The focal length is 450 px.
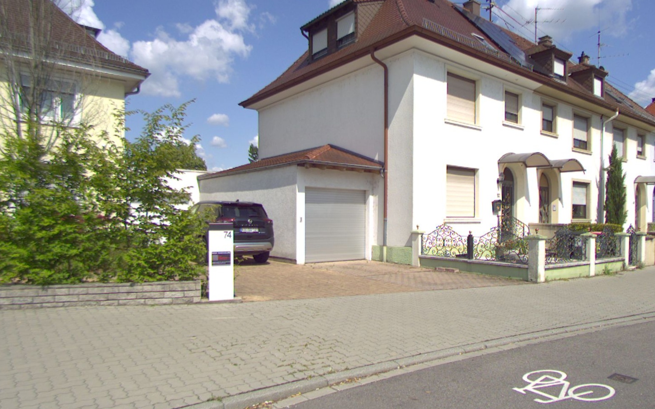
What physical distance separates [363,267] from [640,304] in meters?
6.19

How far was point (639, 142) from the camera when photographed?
22565 millimetres

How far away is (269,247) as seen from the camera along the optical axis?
12.3 m

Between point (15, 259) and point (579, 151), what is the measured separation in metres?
19.4

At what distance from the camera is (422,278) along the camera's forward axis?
9911 millimetres

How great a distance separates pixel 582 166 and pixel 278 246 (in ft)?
40.3

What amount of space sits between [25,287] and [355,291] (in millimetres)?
4966

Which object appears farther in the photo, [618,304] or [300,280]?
[300,280]

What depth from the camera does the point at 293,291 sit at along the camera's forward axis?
819cm

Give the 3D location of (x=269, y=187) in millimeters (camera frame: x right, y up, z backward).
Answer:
(-1732, 478, -13814)

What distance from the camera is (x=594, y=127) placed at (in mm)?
19517

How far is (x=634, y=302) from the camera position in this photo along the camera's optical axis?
7747 mm

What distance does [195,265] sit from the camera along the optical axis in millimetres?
7003

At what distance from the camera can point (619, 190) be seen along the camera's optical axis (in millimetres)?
19240

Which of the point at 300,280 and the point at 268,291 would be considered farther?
the point at 300,280

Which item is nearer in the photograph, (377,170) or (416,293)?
(416,293)

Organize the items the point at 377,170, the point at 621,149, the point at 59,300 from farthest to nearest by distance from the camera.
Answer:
1. the point at 621,149
2. the point at 377,170
3. the point at 59,300

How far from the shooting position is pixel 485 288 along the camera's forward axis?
874 centimetres

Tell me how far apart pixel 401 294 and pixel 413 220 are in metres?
5.04

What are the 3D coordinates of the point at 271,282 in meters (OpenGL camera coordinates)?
(-1.12, -1.53, -9.17)

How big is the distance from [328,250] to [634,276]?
26.2 ft

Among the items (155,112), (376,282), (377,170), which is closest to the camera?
(155,112)

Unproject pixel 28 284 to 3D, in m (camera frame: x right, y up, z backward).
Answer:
(-4.14, -1.07, -6.51)
